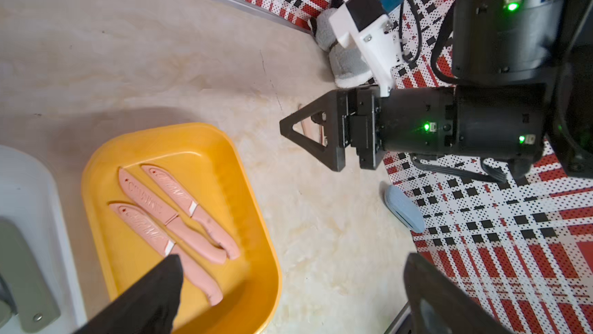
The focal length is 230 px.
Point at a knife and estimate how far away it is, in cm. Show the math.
Position in the image: (159, 175)
Edge pixels: (149, 164), (238, 255)
Apparent size = √((238 - 149)² + (255 - 164)²) = 127 px
True size ≈ 16.9 cm
Depth = focal length · true size / apparent size = 230 · 16.9 / 127 = 30.6 cm
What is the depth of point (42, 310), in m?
0.20
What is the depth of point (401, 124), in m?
0.20
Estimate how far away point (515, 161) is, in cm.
17.9
